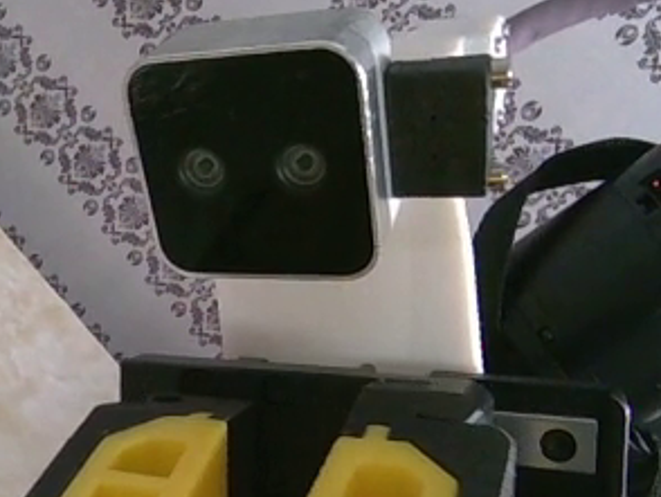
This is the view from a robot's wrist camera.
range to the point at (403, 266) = 6.5 in.
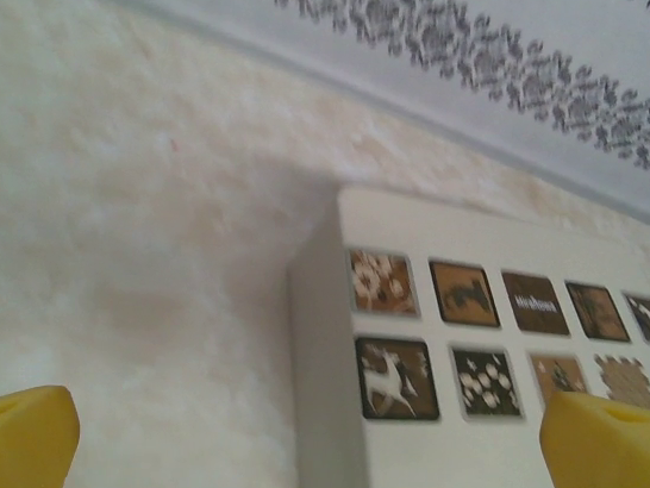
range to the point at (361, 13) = 17.1 in.
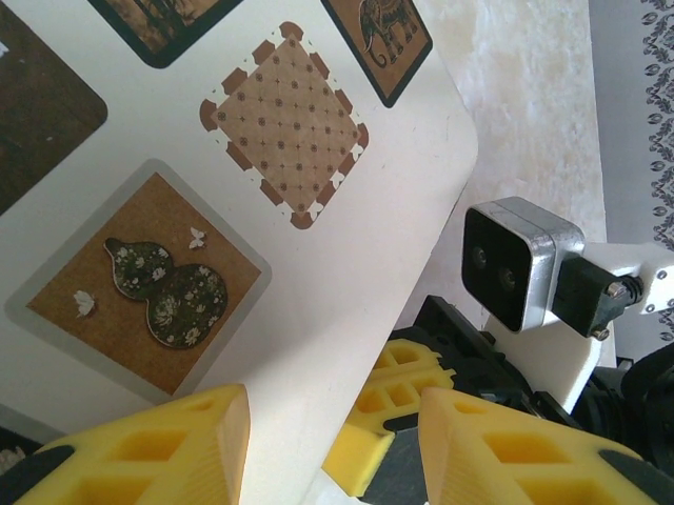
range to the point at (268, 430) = 4.0 in.
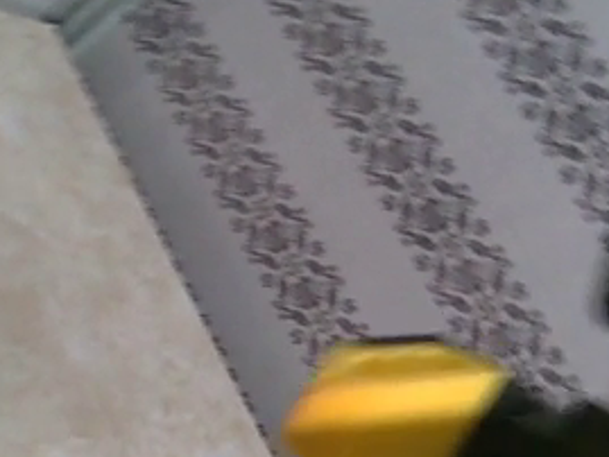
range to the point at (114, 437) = 22.9 in.
